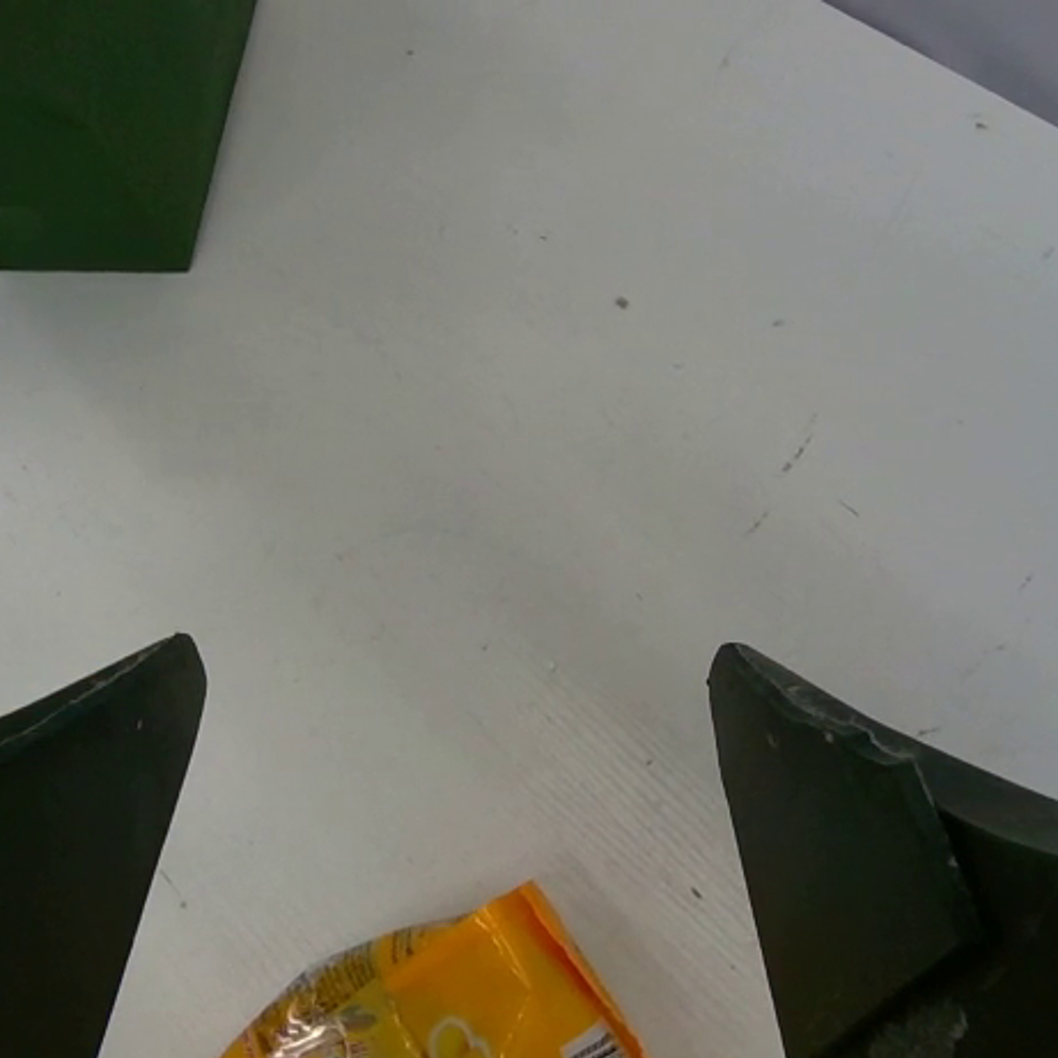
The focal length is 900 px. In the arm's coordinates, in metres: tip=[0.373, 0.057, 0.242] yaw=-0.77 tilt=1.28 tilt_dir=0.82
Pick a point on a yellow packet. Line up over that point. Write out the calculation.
Yellow packet: pixel (483, 1008)
Going straight down, the gripper lands at: (520, 824)
Error right in the image: about -0.008 m
Error up in the image: about -0.062 m
Image right, in the arm's axes = (cos(yaw), sin(yaw)) = (cos(-0.77), sin(-0.77)) = (0.718, -0.696)
Image up, in the arm's axes = (-sin(yaw), cos(yaw)) = (0.696, 0.718)
Move = error right * image right + error up * image up = -0.008 * (0.718, -0.696) + (-0.062) * (0.696, 0.718) = (-0.049, -0.039) m
Target = tip + move = (0.373, 0.057) + (-0.049, -0.039) = (0.324, 0.018) m
Length of the move = sqrt((-0.049)^2 + (-0.039)^2) = 0.063 m
Lined up to begin with (within 0.02 m)? 0.063 >= 0.02, so no
